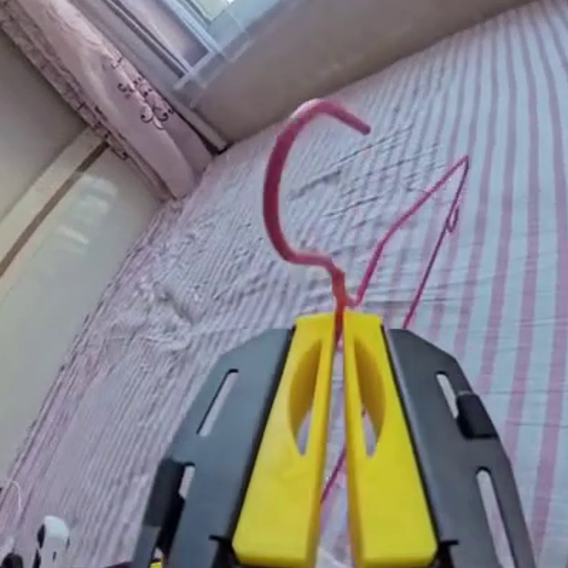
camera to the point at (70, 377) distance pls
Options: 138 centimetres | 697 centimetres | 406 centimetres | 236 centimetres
138 centimetres
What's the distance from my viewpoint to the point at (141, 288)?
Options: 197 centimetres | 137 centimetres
137 centimetres
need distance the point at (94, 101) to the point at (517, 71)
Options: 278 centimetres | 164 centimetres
164 centimetres
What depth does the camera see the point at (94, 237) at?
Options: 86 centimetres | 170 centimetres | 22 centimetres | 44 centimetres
170 centimetres
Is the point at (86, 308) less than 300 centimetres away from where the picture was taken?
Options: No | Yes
Yes
